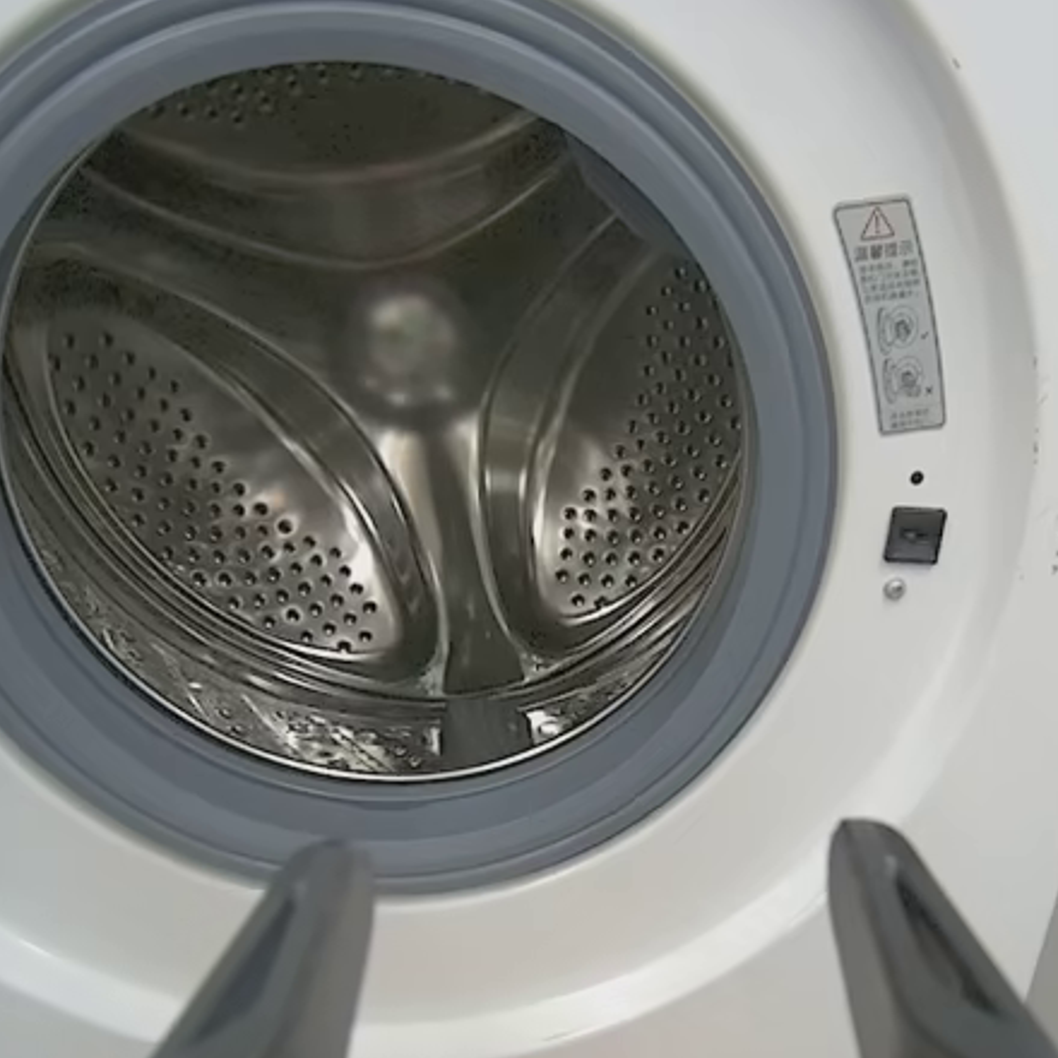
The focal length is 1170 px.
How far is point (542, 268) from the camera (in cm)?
62.9
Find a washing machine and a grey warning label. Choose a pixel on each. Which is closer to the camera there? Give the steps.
Washing machine: at (181, 340), depth ≈ 64.9 cm
Grey warning label: at (876, 220), depth ≈ 37.1 cm
Compare the depths: 37.1 < 64.9
Answer: grey warning label
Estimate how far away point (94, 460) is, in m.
0.647
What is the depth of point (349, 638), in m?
0.729
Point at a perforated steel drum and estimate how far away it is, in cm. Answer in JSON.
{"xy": [373, 400], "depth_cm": 67.7}
